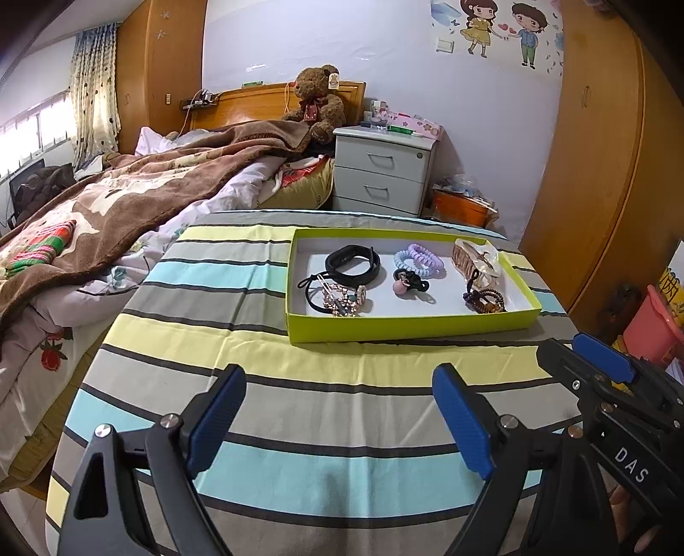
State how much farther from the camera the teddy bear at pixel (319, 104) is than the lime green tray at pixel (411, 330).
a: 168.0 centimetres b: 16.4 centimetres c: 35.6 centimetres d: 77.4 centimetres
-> d
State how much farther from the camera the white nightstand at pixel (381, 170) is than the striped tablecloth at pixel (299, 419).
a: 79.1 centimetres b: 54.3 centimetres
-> a
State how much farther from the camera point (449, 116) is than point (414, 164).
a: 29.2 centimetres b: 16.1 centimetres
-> b
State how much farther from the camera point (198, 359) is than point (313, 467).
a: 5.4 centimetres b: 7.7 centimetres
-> a
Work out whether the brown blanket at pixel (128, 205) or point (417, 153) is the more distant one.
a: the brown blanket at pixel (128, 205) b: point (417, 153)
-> b
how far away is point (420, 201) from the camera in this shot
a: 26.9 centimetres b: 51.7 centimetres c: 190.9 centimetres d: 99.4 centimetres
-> d
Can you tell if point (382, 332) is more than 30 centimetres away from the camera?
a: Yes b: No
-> b
